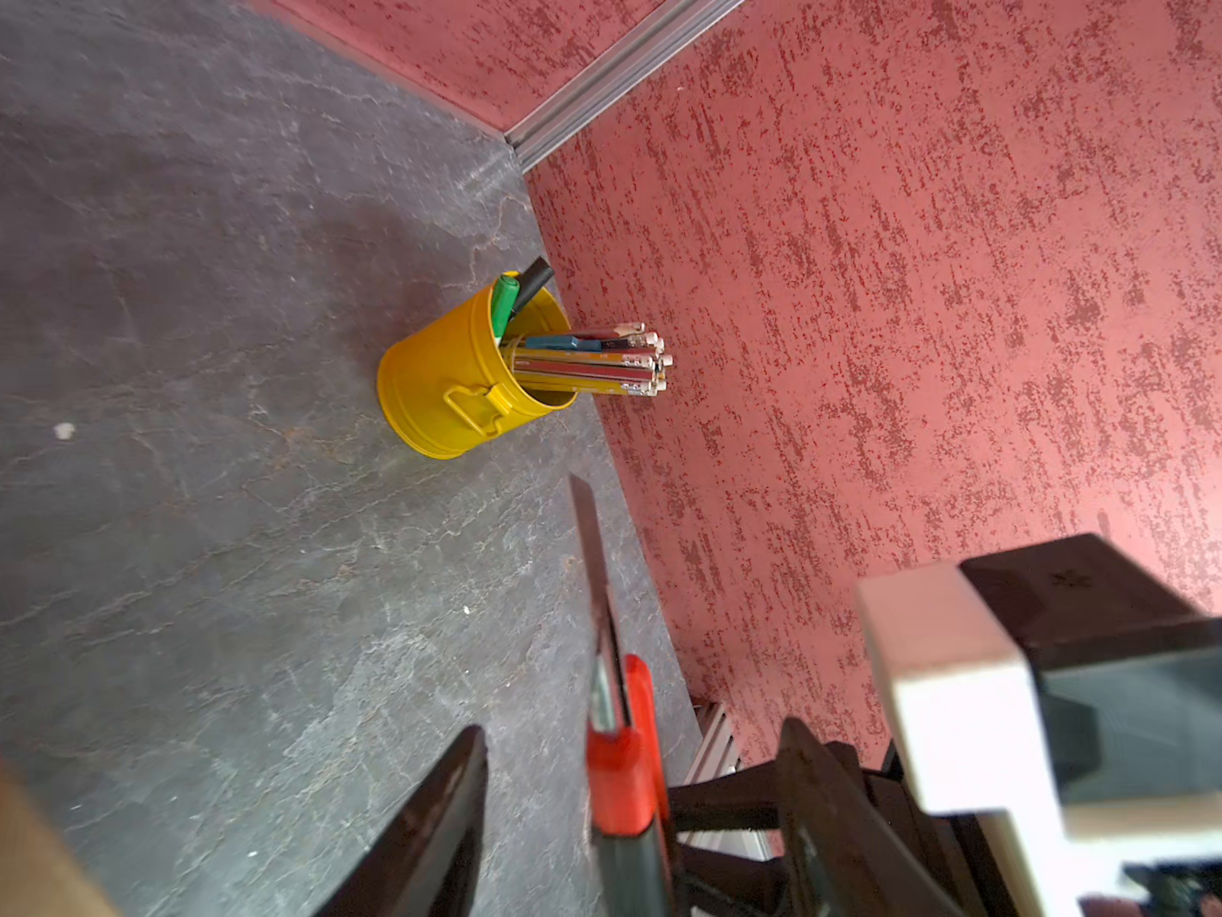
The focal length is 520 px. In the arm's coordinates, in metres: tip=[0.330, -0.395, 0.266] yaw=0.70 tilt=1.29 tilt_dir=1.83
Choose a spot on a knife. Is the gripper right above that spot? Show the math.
Knife: at (620, 763)
Going straight down, the gripper lands at: (593, 757)
Gap right in the picture ≈ 0.006 m
Gap up in the picture ≈ -0.001 m
Picture right, in the arm's axes = (cos(yaw), sin(yaw)) = (cos(0.70), sin(0.70)) = (0.765, 0.644)
Picture up, in the arm's axes = (-sin(yaw), cos(yaw)) = (-0.644, 0.765)
Move = gap right × picture right + gap up × picture up = 0.006 × (0.765, 0.644) + (-0.001) × (-0.644, 0.765) = (0.005, 0.003) m
Target = tip + move = (0.330, -0.395) + (0.005, 0.003) = (0.335, -0.392) m
Distance to move = √(0.005² + 0.003²) = 0.006 m
Lined up (within 0.02 m)? 0.006 < 0.02, so yes
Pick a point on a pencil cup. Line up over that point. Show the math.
Pencil cup: at (461, 380)
Going straight down, the gripper lands at: (593, 757)
Gap right in the picture ≈ 0.062 m (measured in the arm's xy plane; from this camera angle, the point appears left of the landing spot)
Gap up in the picture ≈ 0.212 m
Picture right, in the arm's axes = (cos(yaw), sin(yaw)) = (cos(0.70), sin(0.70)) = (0.765, 0.644)
Picture up, in the arm's axes = (-sin(yaw), cos(yaw)) = (-0.644, 0.765)
Move = gap right × picture right + gap up × picture up = 0.062 × (0.765, 0.644) + 0.212 × (-0.644, 0.765) = (-0.089, 0.202) m
Target = tip + move = (0.330, -0.395) + (-0.089, 0.202) = (0.241, -0.193) m
Distance to move = √((-0.089)² + 0.202²) = 0.221 m
Already lined up (within 0.02 m)? 0.221 ≥ 0.02, so no
